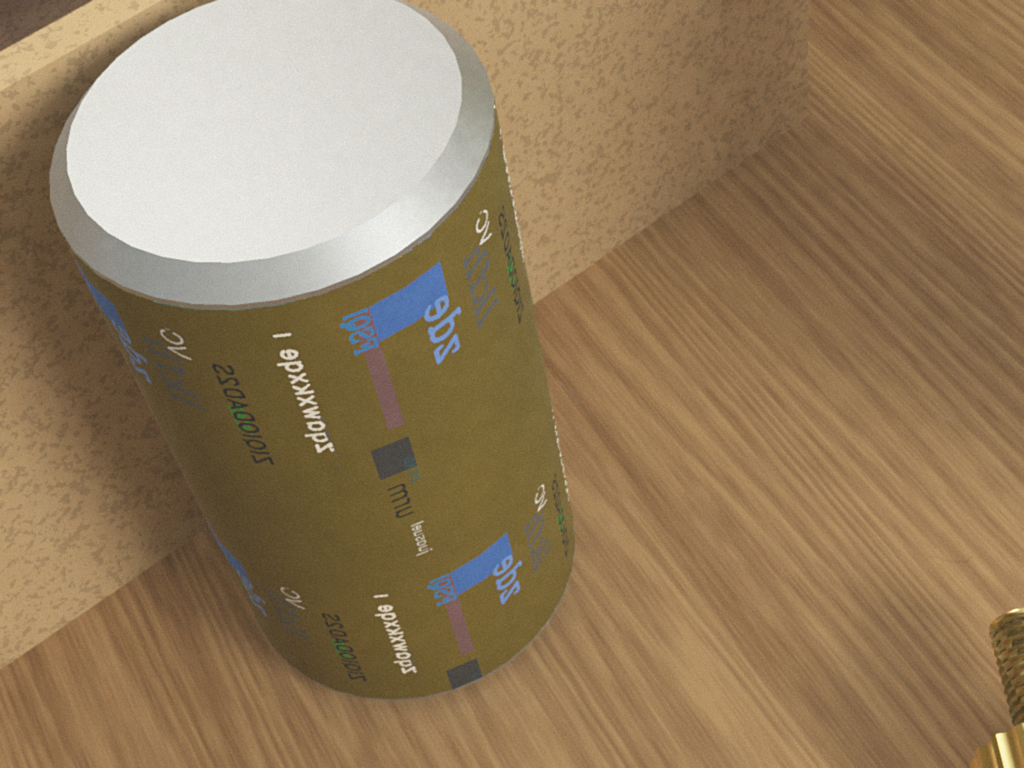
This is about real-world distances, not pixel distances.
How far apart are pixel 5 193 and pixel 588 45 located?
0.124m

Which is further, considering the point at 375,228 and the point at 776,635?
the point at 776,635

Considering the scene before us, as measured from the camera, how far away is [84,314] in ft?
0.937

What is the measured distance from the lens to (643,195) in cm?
37.0

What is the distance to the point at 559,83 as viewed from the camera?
329 millimetres

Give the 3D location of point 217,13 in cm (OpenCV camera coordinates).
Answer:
(-4.5, -5.7, 25.0)

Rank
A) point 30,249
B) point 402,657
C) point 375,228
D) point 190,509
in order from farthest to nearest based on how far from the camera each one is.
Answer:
point 190,509 → point 402,657 → point 30,249 → point 375,228

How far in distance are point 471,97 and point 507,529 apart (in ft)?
0.267

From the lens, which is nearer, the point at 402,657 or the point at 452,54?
the point at 452,54

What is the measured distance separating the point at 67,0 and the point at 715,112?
0.198 meters

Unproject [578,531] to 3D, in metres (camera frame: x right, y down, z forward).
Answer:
(0.013, 0.030, 0.328)

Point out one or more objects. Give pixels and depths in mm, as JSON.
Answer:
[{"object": "can", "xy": [332, 328], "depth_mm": 223}]

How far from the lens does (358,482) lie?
250 mm

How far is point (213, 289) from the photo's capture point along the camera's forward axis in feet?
0.713

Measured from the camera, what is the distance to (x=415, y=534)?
26.4 cm

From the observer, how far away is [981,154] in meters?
0.378

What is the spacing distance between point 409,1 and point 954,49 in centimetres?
16.9

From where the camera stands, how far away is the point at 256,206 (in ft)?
0.729
